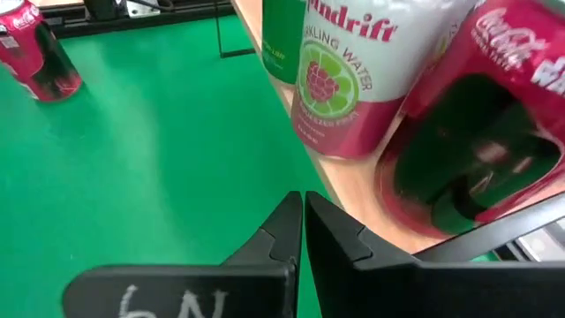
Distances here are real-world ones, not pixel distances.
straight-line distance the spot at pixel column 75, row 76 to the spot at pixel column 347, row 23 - 41 cm.
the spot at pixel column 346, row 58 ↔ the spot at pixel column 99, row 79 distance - 42 cm.
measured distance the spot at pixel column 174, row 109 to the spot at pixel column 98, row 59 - 17 cm.
